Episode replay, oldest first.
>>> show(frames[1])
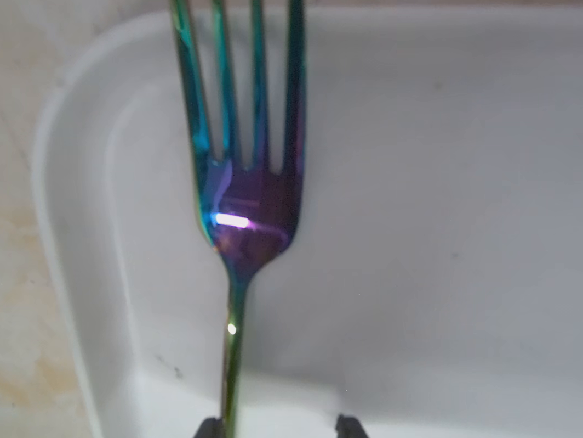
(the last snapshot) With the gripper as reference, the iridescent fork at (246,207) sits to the left.
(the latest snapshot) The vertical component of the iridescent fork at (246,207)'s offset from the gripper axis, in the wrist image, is 5.4 cm up.
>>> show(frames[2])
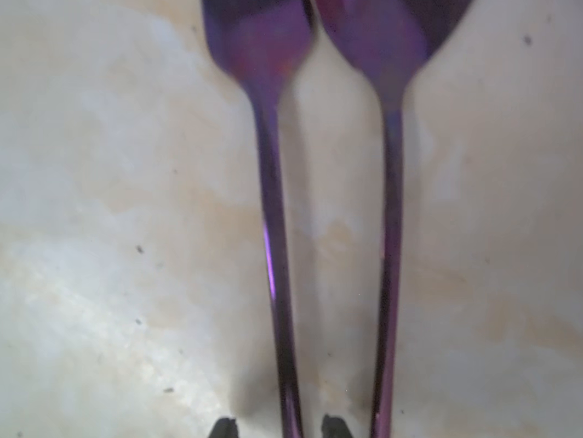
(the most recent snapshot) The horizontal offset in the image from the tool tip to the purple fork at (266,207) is 1.0 cm left.
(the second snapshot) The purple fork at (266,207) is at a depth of 9.0 cm.
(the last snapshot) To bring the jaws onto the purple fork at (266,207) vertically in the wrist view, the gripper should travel 4.7 cm up.
